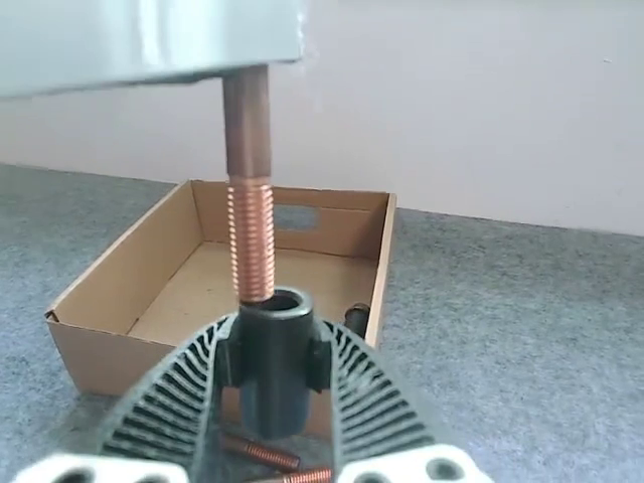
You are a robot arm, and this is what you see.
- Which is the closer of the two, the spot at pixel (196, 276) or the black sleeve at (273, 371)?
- The black sleeve at (273, 371) is closer to the camera.
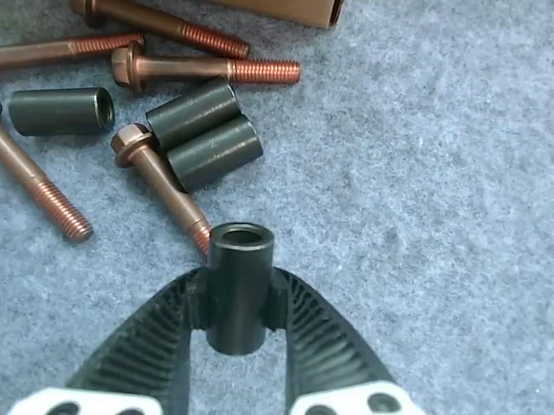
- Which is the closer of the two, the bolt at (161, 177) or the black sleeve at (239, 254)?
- The black sleeve is closer to the camera.
